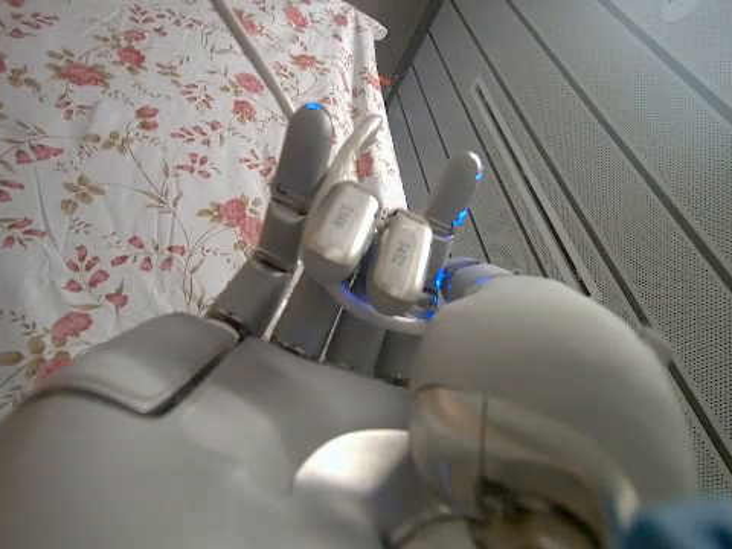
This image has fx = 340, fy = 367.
So how far away from us is point column 41, row 156 in this picture (metres)?
Answer:
0.50
So how far away from us is point column 214, row 124 in this picture (metres)?
Answer:
0.69
So how far away from us is point column 665, row 124 in this picture (metres)?
Answer:
1.06
So how far away from us is point column 392, row 32 in this picture (metres)?
Answer:
2.31
So how far away from us is point column 443, row 44 in this picture (metres)?
Answer:
2.14
So how far away from us is point column 522, row 23 in this picture (metres)?
Answer:
1.59
